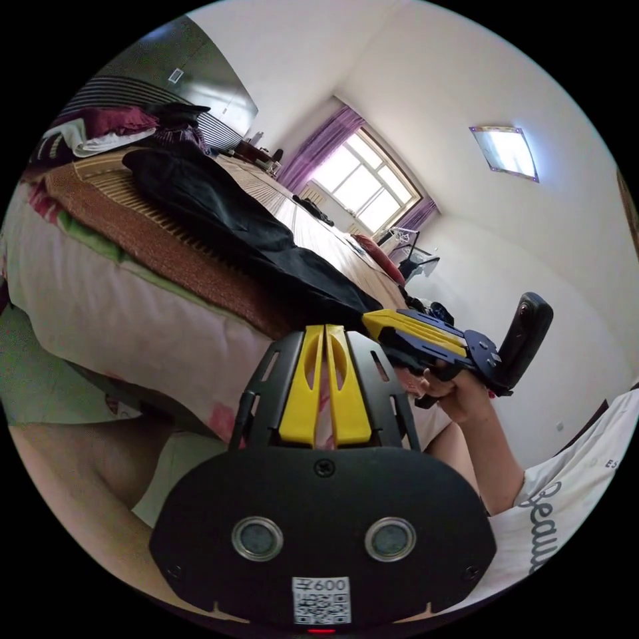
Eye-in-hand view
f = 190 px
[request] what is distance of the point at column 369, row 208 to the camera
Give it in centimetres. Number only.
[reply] 601.2
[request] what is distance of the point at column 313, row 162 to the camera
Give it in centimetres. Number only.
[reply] 474.2
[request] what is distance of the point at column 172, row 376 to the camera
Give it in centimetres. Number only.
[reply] 24.5
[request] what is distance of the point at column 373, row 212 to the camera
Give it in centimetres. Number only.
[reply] 611.2
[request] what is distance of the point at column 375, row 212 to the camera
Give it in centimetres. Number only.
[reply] 609.5
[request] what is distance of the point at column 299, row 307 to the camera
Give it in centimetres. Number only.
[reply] 37.4
